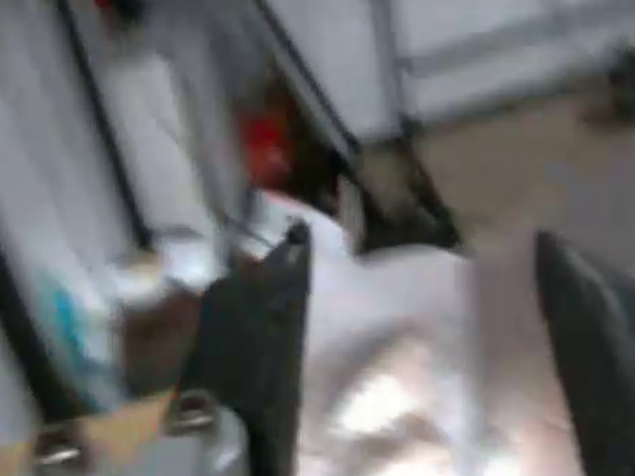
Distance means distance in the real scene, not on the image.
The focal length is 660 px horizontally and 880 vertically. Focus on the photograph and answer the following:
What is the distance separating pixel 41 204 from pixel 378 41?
2011 millimetres

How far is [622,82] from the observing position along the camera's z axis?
280.6 centimetres

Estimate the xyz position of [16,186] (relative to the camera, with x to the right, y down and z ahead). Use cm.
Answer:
(-46.8, -5.9, 107.5)

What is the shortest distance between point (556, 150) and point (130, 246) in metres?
1.869

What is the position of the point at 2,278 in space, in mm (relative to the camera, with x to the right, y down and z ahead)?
(-407, 40, 887)

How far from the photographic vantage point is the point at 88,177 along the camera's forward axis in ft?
4.414

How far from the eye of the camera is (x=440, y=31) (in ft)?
9.605

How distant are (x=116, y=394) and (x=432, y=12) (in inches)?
86.74

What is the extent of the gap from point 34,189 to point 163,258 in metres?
0.279

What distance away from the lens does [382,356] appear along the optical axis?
1.163 ft

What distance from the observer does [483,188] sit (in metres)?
2.625

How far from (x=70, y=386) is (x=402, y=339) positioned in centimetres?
77.2

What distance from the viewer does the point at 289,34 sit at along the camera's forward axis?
289.1 centimetres

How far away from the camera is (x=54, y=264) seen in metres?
1.152

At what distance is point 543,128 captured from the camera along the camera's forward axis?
282.9cm

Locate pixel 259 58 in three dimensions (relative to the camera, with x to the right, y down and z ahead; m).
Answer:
(-0.237, -0.574, 2.867)

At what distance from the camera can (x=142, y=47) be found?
180.2cm
